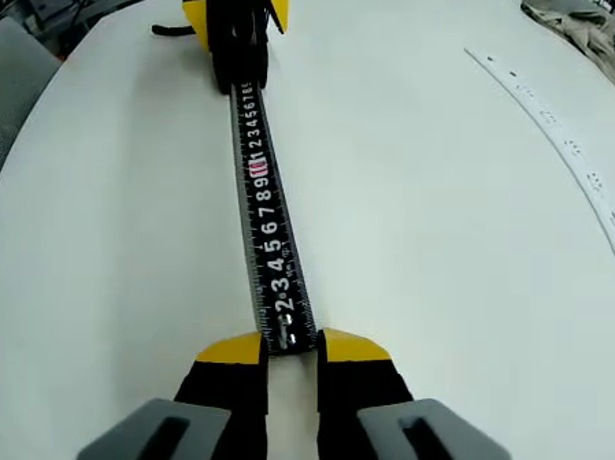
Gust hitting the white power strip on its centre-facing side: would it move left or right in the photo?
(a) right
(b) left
a

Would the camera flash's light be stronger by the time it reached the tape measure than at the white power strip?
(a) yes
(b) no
a

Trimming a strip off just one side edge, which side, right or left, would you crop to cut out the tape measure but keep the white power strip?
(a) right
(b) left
b

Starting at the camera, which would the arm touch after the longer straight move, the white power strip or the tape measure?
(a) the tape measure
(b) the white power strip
b

